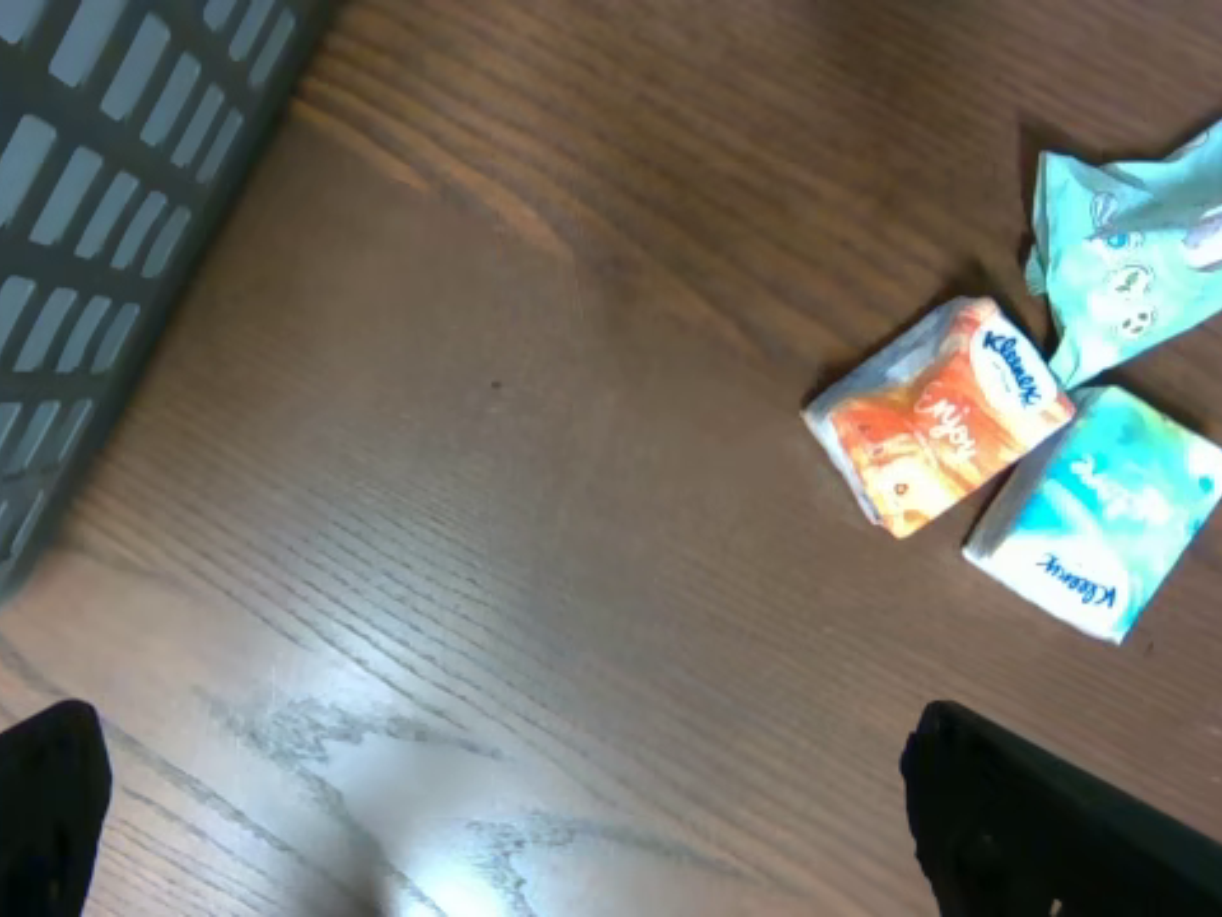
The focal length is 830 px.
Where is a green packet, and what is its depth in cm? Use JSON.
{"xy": [1167, 233], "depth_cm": 26.2}
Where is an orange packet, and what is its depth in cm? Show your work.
Pixel: (953, 403)
Opposite edges: (845, 476), (1033, 344)
Size in the image = sqrt((1033 - 845)^2 + (476 - 344)^2) = 230 px
Physical size ≈ 7.5 cm
Distance = focal length * physical size / size in the image = 830 * 7.5 / 230 = 27.1 cm
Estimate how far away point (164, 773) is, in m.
0.33
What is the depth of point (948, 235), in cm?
30.3
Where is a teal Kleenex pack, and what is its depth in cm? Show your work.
Pixel: (1106, 505)
Opposite edges: (1035, 603), (1164, 417)
Size in the image = sqrt((1164 - 1035)^2 + (603 - 417)^2) = 226 px
Physical size ≈ 7.5 cm
Distance = focal length * physical size / size in the image = 830 * 7.5 / 226 = 27.5 cm
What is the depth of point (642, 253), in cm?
31.0
